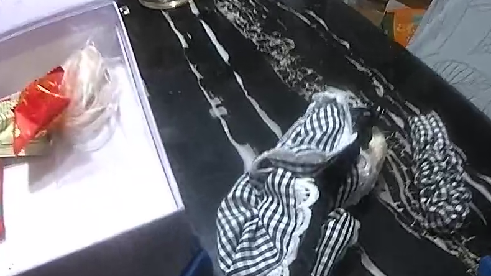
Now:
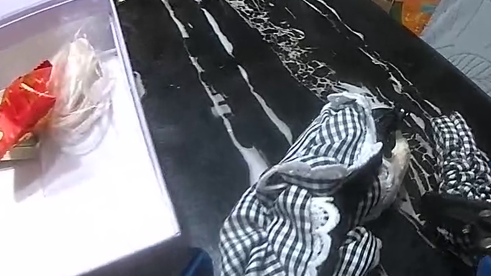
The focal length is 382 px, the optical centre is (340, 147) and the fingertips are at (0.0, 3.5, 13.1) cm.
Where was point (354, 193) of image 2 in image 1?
[334, 179]
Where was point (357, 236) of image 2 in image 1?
[337, 216]
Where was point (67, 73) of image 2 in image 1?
[79, 76]
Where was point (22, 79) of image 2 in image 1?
[38, 82]
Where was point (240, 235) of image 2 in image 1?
[235, 213]
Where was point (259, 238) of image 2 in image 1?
[251, 215]
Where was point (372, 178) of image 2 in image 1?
[350, 165]
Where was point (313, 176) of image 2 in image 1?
[297, 160]
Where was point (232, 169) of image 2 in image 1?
[229, 167]
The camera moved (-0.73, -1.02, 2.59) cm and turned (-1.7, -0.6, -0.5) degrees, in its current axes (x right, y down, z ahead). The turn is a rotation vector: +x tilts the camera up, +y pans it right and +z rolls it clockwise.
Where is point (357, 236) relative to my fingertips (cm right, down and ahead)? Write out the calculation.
In image 1: (337, 216)
Lens distortion: small
With the camera's turn undone = (337, 216) rotated by (1.7, 0.6, 0.5) degrees = (340, 204)
Disparity in y = 204 − 236 = -32 px
Pixels from centre = 204 − 147 = 57 px
Depth = (focal length × move down − pixels from centre × move ahead) / disparity = (382 × (-1.02) − 57 × 2.59) / (-32) = (-389.64 − 147.63) / (-32) = -537.27 / (-32) = 16.8 cm
Right of the camera = (x − centre x) × depth / focal length = (357 − 340) × 16.8 / 382 = 0.7 cm
Down from the camera = (y − centre y) × depth / focal length = (236 − 147) × 16.8 / 382 = 3.9 cm
Offset = (right, down, depth) − fingertips = (0.7, 3.9, 16.8) − (0.0, 3.5, 13.1) = (0.7, 0.4, 3.7) cm
Would closing now pinch that exact spot? no
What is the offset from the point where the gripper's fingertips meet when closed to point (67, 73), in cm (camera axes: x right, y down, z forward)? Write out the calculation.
In image 1: (79, 76)
Lens distortion: too large to triangulate
Depth by eye ≈ 18.5 cm
Right of the camera ≈ -16.6 cm
Down from the camera ≈ -4.5 cm
Offset = (right, down, depth) − fingertips = (-16.6, -4.5, 18.5) − (0.0, 3.5, 13.1) = (-16.6, -8.0, 5.4) cm
Would closing now pinch that exact spot? no
